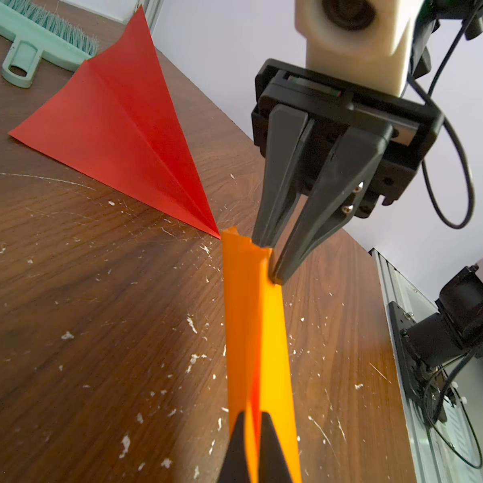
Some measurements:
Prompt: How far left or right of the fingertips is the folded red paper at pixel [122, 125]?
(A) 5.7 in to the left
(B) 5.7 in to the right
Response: (A)

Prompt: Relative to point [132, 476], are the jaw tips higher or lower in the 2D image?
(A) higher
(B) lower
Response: (A)

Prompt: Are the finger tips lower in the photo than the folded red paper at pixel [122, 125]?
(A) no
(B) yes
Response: (B)

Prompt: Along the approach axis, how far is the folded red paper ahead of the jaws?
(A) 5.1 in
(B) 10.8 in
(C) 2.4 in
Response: (B)

